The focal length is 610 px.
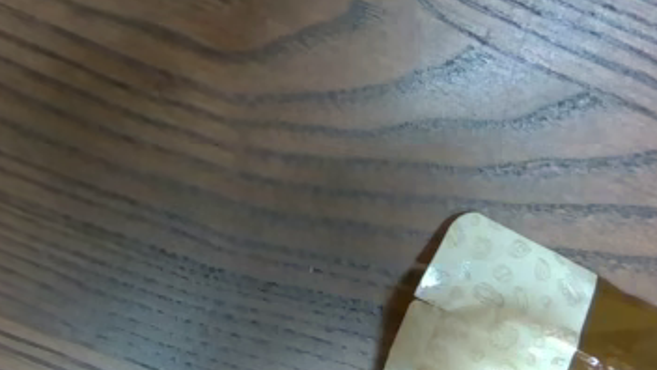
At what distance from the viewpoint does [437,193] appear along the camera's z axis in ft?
0.543

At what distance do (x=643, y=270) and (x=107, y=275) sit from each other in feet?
0.494

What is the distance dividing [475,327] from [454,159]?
44 millimetres

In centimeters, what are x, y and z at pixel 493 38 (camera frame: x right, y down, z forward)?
(4.0, -3.6, 15.6)

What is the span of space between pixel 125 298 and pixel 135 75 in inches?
2.53

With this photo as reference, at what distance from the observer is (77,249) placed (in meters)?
0.170

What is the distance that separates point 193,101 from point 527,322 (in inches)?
4.14

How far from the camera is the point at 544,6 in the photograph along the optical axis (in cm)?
15.5

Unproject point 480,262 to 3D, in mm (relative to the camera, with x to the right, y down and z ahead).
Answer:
(40, 21, 165)

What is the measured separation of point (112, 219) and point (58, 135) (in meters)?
0.027

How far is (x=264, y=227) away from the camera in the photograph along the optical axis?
6.60 inches

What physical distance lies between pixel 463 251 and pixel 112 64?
0.105 meters

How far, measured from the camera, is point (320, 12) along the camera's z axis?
0.155 meters

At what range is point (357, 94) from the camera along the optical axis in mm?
159

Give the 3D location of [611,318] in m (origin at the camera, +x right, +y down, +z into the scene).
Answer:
(0.075, 0.036, 0.165)

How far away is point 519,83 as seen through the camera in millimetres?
159

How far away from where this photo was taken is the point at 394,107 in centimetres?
16.0

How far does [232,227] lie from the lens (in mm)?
168
